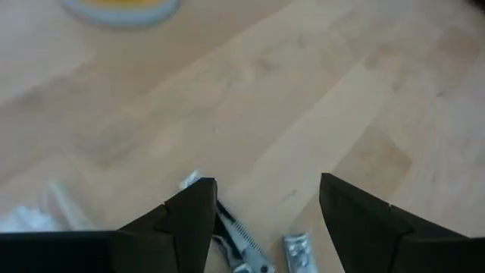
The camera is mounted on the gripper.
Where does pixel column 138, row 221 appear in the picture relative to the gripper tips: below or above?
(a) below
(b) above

(a)

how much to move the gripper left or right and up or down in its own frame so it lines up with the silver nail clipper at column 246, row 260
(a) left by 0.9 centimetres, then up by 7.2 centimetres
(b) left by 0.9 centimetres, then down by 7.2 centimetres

(b)

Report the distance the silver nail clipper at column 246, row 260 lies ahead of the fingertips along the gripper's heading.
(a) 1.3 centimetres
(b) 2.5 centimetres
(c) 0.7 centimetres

(b)

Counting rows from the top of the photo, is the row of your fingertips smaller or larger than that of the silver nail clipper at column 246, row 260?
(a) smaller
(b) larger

(a)

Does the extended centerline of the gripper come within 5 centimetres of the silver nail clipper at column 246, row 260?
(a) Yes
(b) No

(b)

